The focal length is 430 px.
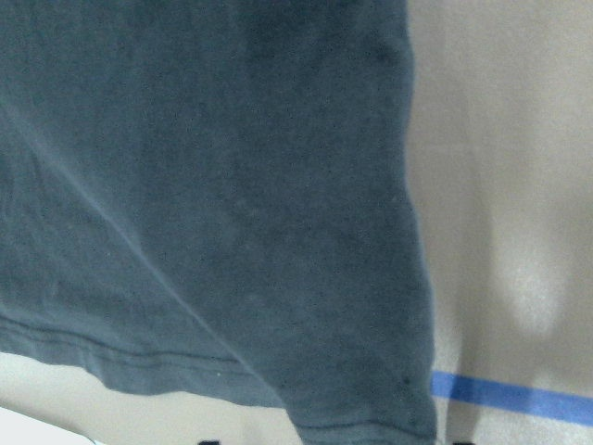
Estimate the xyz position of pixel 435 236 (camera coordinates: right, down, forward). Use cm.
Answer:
(4.2, 0.5, 13.0)

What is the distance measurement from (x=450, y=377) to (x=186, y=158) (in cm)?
11.6

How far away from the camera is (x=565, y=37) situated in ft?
0.347

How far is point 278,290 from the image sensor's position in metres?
0.147

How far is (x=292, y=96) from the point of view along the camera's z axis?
13.0 cm

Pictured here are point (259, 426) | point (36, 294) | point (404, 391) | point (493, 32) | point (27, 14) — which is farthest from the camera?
point (36, 294)

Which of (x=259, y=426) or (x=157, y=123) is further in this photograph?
(x=259, y=426)

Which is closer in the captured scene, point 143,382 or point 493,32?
point 493,32

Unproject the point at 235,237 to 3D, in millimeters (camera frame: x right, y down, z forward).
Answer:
(-21, 6, 148)

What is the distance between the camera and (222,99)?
0.139 meters

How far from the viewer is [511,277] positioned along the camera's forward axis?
12.5 centimetres

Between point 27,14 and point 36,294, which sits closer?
point 27,14

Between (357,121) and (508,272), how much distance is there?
0.062 meters

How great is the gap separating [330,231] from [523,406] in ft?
0.270

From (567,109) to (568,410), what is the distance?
8.9 cm

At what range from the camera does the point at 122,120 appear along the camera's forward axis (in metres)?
0.155

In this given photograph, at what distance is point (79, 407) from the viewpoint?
0.234 m

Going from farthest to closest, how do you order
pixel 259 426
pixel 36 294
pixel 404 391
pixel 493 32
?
pixel 36 294 > pixel 259 426 > pixel 404 391 > pixel 493 32

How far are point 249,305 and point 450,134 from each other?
0.087 meters

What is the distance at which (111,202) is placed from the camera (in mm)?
164

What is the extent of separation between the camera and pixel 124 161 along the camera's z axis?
15.8 centimetres

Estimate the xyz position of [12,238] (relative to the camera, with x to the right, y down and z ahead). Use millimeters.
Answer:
(-139, 9, 208)

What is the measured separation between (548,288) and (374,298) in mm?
49
